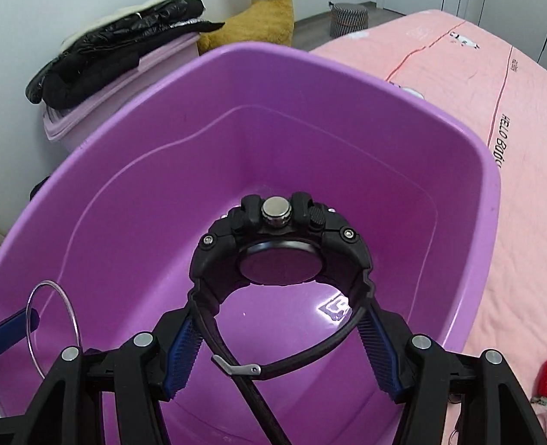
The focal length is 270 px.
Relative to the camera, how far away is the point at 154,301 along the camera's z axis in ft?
0.922

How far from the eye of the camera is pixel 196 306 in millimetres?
89

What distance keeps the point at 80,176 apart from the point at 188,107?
4.24 inches

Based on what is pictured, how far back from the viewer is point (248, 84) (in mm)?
226

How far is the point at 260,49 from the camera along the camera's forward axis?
196 mm

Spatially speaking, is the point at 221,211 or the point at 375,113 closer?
the point at 375,113

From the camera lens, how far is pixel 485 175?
123 mm

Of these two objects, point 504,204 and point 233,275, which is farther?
point 504,204

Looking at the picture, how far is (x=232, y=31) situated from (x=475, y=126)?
1146 mm

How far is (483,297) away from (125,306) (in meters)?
0.430

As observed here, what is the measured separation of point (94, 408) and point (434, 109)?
0.785 ft

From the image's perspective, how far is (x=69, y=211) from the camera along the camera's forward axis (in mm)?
160

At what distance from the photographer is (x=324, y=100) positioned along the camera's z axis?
20.0 cm

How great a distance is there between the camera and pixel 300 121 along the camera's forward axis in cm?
23.1

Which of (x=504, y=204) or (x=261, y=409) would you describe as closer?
(x=261, y=409)

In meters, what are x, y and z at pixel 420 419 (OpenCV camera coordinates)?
(0.034, 0.046, 0.042)

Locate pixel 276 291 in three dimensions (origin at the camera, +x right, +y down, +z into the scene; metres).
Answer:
(0.003, 0.075, 0.282)

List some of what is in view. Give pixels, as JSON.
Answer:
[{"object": "pink bed", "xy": [540, 174]}]
